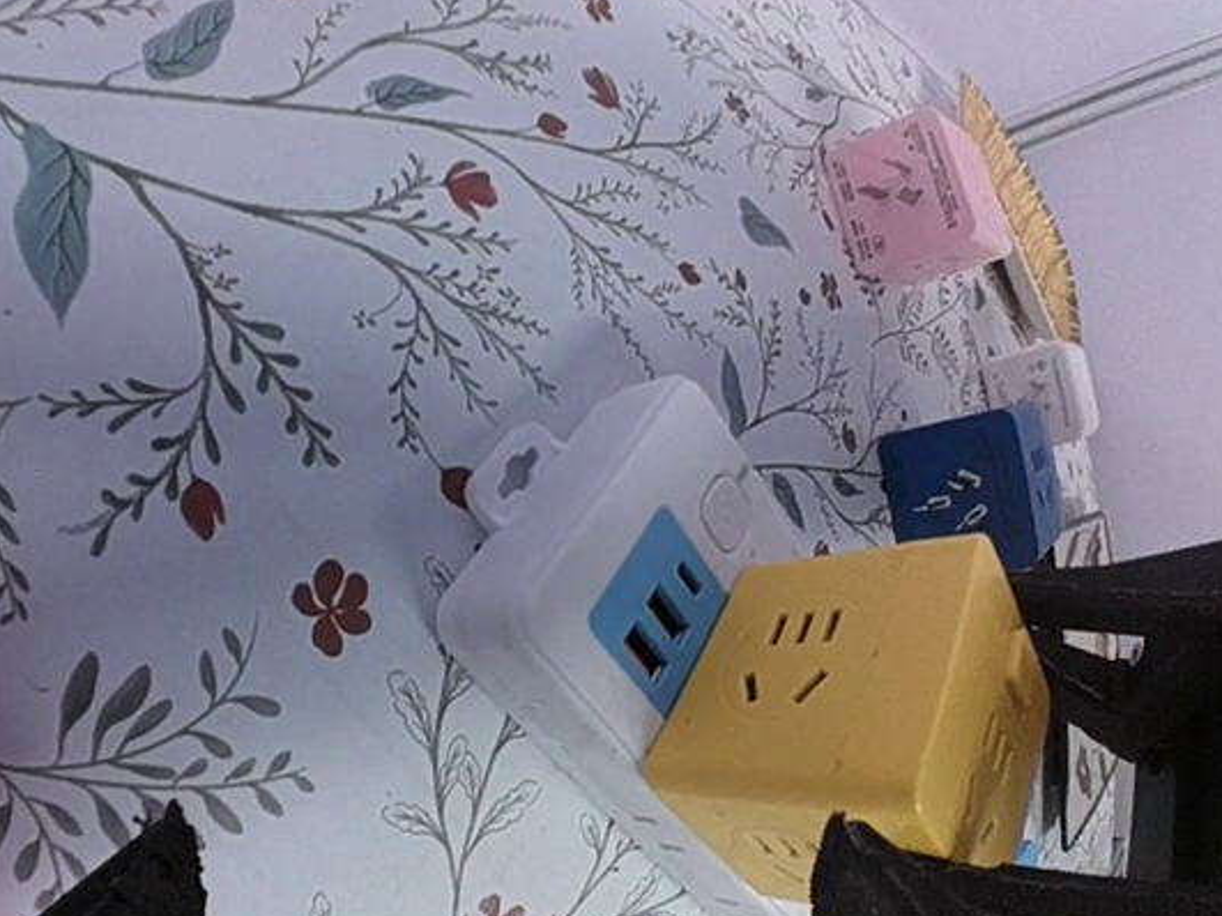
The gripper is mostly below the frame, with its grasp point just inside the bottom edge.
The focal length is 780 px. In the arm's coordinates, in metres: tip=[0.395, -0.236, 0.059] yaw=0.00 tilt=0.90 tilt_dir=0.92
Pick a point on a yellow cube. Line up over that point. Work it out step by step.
Yellow cube: at (868, 684)
Where the gripper would land: (332, 805)
Error right in the image ≈ 0.061 m
Error up in the image ≈ 0.022 m
Image right, in the arm's axes = (cos(yaw), sin(yaw)) = (cos(0.00), sin(0.00)) = (1.000, 0.000)
Image up, in the arm's axes = (-sin(yaw), cos(yaw)) = (0.000, 1.000)
Move = error right * image right + error up * image up = 0.061 * (1.000, 0.000) + 0.022 * (0.000, 1.000) = (0.061, 0.022) m
Goal = tip + move = (0.395, -0.236) + (0.061, 0.022) = (0.456, -0.214) m
Length of the move = sqrt(0.061^2 + 0.022^2) = 0.065 m
Lined up before moving (within 0.02 m)? 0.065 >= 0.02, so no
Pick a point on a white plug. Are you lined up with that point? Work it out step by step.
White plug: at (583, 613)
Where the gripper would land: (332, 805)
Error right in the image ≈ 0.035 m
Error up in the image ≈ 0.037 m
Image right, in the arm's axes = (cos(yaw), sin(yaw)) = (cos(0.00), sin(0.00)) = (1.000, 0.000)
Image up, in the arm's axes = (-sin(yaw), cos(yaw)) = (0.000, 1.000)
Move = error right * image right + error up * image up = 0.035 * (1.000, 0.000) + 0.037 * (0.000, 1.000) = (0.035, 0.037) m
Goal = tip + move = (0.395, -0.236) + (0.035, 0.037) = (0.430, -0.199) m
Length of the move = sqrt(0.035^2 + 0.037^2) = 0.051 m
Lined up (within 0.02 m)? 0.051 >= 0.02, so no
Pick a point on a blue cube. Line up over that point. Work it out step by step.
Blue cube: at (976, 475)
Where the gripper would land: (332, 805)
Error right in the image ≈ 0.226 m
Error up in the image ≈ 0.087 m
Image right, in the arm's axes = (cos(yaw), sin(yaw)) = (cos(0.00), sin(0.00)) = (1.000, 0.000)
Image up, in the arm's axes = (-sin(yaw), cos(yaw)) = (0.000, 1.000)
Move = error right * image right + error up * image up = 0.226 * (1.000, 0.000) + 0.087 * (0.000, 1.000) = (0.226, 0.087) m
Goal = tip + move = (0.395, -0.236) + (0.226, 0.087) = (0.621, -0.149) m
Length of the move = sqrt(0.226^2 + 0.087^2) = 0.242 m
Lined up before moving (within 0.02 m)? 0.242 >= 0.02, so no
